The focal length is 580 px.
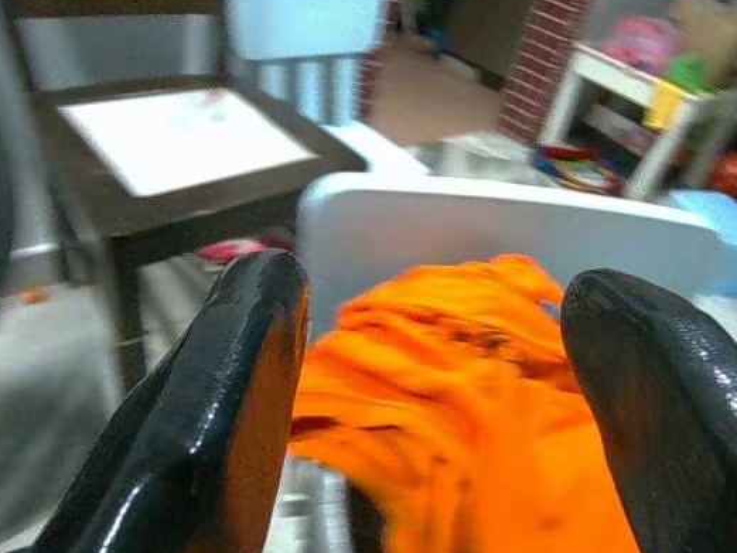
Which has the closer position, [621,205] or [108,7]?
[621,205]

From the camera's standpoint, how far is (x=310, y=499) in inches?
11.76

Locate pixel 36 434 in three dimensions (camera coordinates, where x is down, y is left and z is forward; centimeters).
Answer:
(24.6, 51.7, 93.6)

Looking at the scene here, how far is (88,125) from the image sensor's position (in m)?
0.83

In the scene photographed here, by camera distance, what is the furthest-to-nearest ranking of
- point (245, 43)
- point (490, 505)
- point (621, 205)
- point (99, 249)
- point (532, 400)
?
point (245, 43)
point (99, 249)
point (621, 205)
point (532, 400)
point (490, 505)

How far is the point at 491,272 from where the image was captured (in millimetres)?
414

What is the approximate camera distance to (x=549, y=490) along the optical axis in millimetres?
277

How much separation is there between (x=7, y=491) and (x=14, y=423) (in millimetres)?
112

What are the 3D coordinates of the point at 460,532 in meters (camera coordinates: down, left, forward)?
(0.114, -0.041, 0.260)

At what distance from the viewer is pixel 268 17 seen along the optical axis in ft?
3.58

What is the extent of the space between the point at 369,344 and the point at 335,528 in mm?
108

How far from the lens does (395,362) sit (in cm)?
34.2

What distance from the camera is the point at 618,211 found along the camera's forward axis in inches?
18.52

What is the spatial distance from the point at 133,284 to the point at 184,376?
0.72m

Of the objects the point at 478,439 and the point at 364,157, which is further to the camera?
the point at 364,157

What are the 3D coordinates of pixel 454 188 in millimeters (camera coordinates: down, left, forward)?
(-70, -68, 451)

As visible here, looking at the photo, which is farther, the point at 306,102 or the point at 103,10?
the point at 306,102

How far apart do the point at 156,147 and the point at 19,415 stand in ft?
1.62

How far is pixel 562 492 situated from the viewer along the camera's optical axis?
10.92 inches

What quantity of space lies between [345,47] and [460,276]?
959 mm

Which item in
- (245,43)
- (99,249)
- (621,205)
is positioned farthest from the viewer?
(245,43)

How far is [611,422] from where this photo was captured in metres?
0.09

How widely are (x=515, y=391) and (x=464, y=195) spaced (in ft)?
0.59
